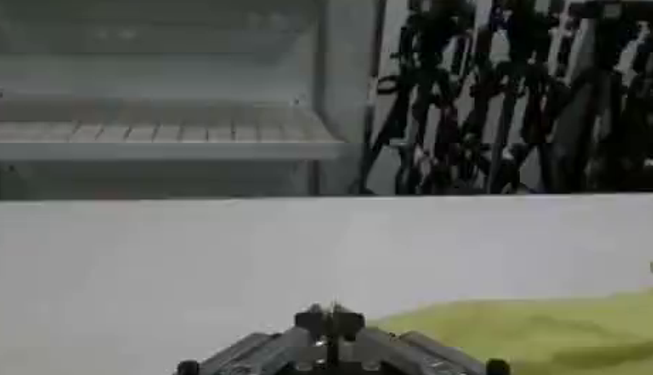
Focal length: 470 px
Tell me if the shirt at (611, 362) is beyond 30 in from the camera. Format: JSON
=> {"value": false}
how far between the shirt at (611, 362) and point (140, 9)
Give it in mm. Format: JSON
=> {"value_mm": 1267}
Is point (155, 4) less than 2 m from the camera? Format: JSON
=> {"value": true}
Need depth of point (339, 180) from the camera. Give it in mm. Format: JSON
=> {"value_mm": 1111}
